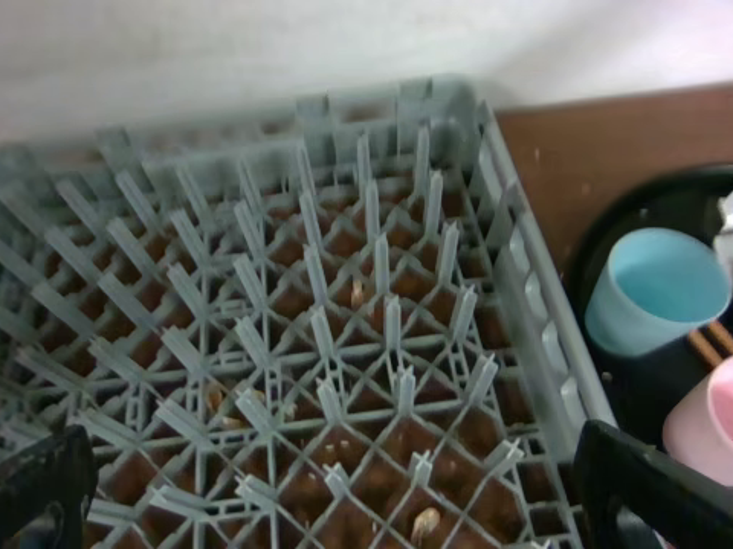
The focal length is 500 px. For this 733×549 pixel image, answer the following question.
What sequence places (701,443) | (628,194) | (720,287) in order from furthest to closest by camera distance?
(628,194) → (720,287) → (701,443)

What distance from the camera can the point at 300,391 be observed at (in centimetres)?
39.4

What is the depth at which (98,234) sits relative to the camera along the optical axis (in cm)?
47.6

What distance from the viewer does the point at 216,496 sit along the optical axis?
35.9cm

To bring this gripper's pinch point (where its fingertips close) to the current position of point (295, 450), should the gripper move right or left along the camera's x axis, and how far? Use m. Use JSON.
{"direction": "left", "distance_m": 0.047}

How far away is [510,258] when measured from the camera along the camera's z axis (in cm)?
39.5

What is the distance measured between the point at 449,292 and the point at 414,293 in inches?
1.21

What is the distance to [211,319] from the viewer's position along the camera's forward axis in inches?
17.05

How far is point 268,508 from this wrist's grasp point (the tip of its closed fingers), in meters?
0.293

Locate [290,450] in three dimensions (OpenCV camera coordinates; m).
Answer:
(-0.059, 0.136, 0.380)

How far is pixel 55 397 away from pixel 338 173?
336mm

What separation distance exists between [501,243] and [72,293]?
400 mm

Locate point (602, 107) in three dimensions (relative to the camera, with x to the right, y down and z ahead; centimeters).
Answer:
(26.3, -18.7, 56.7)

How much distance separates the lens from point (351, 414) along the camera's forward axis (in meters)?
0.382

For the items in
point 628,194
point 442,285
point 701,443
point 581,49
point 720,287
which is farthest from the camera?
point 581,49

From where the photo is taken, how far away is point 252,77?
505 mm

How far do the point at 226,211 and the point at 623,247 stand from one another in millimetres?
356

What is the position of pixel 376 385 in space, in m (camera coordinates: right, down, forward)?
(0.007, 0.088, 0.397)

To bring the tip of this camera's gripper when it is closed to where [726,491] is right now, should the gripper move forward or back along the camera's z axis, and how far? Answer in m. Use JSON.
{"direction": "back", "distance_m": 0.026}

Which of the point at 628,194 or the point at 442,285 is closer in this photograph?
the point at 442,285

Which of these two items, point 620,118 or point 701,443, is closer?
point 701,443

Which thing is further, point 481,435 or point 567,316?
point 481,435

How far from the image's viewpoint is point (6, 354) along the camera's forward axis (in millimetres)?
425

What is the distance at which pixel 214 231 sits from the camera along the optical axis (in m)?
0.488

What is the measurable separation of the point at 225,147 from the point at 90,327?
0.693ft

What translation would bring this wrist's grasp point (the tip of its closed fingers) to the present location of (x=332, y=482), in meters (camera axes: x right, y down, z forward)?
(-0.018, 0.110, 0.246)

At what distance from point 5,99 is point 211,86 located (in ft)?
0.702
